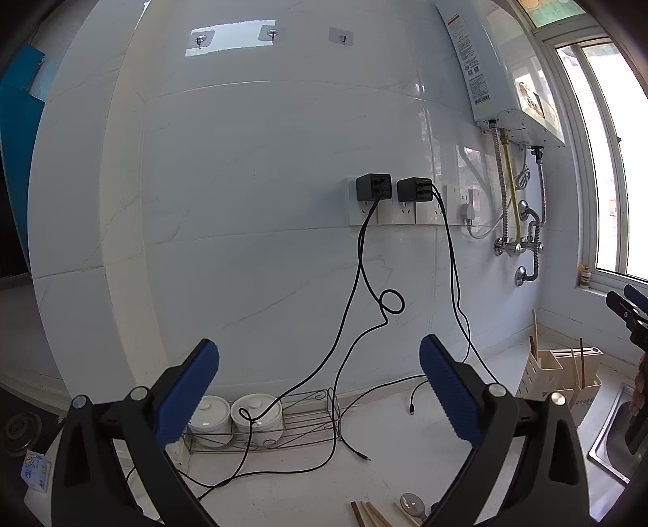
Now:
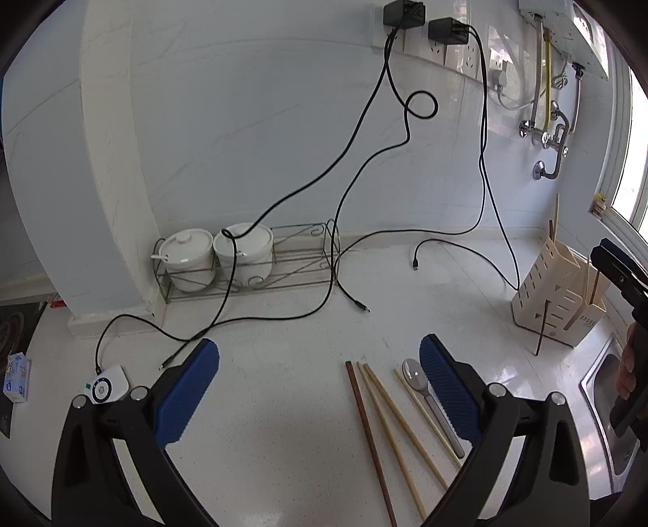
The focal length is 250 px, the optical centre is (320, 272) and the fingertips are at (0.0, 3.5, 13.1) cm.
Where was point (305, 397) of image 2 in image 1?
out of view
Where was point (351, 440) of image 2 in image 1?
out of view
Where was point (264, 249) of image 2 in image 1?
[275, 419]
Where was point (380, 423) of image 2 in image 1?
out of view
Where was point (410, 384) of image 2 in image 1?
[408, 512]
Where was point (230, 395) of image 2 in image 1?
out of view
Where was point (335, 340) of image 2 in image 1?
[341, 486]
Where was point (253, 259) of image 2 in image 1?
[266, 427]
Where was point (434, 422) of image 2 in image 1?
out of view
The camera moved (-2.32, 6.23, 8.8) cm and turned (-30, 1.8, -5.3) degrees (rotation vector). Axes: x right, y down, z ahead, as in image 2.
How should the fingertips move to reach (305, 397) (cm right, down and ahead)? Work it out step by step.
Same point in image 1: out of view, so can't triangulate
Depth ≈ 28.3 cm
Right of the camera ≈ -1.9 cm
Down from the camera ≈ 15.5 cm
Offset = (right, down, depth) - fingertips = (-1.9, 15.5, 28.3) - (0.0, 3.5, 13.1) = (-1.9, 12.0, 15.2) cm
Between the fingers? no
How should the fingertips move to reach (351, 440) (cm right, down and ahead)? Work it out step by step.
Same point in image 1: out of view, so can't triangulate
Depth ≈ 24.0 cm
Right of the camera ≈ 3.6 cm
Down from the camera ≈ 19.4 cm
Offset = (right, down, depth) - fingertips = (3.6, 19.4, 24.0) - (0.0, 3.5, 13.1) = (3.6, 15.9, 10.9) cm
Between the fingers? no
